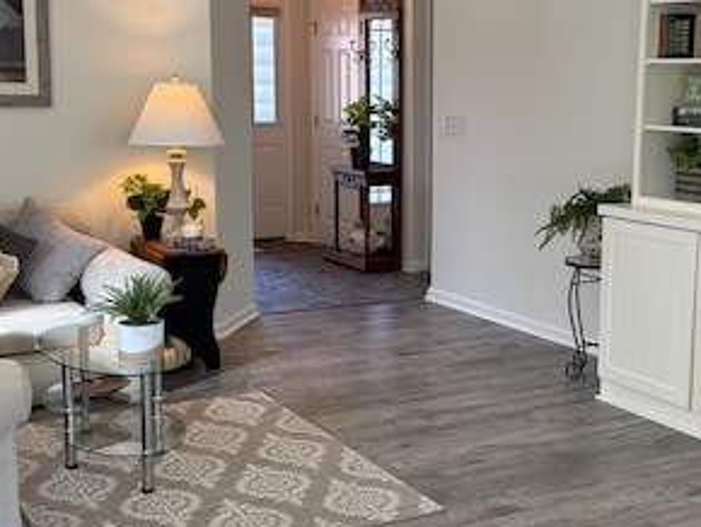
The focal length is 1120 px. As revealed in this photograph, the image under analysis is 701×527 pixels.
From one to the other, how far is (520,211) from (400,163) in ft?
7.43

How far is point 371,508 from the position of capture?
12.9ft

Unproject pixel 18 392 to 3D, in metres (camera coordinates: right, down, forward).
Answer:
(-0.95, 0.38, 3.40)

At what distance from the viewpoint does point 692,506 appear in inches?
154

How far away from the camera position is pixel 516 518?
3.81m

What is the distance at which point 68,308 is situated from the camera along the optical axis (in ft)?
17.3

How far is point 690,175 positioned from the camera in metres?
5.04

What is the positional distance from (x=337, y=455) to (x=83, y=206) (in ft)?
7.93

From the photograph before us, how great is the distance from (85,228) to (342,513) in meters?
2.71

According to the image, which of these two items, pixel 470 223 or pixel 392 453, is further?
pixel 470 223

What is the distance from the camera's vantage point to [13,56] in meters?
5.93

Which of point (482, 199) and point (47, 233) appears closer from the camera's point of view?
point (47, 233)

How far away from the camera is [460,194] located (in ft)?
23.6

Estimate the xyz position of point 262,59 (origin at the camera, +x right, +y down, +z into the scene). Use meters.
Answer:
(-0.78, -1.84, 10.32)

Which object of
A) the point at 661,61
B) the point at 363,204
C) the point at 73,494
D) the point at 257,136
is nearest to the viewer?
the point at 73,494

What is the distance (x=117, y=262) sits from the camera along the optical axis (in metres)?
5.40

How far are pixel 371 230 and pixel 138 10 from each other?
3.01 metres

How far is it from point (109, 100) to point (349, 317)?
1957 millimetres

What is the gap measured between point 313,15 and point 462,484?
676 cm

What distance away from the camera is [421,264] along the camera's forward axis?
877cm

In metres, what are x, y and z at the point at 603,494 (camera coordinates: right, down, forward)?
(0.93, 0.85, 4.03)

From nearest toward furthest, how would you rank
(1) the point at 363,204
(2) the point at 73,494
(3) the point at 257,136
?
1. (2) the point at 73,494
2. (1) the point at 363,204
3. (3) the point at 257,136

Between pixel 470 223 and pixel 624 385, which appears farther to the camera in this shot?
pixel 470 223
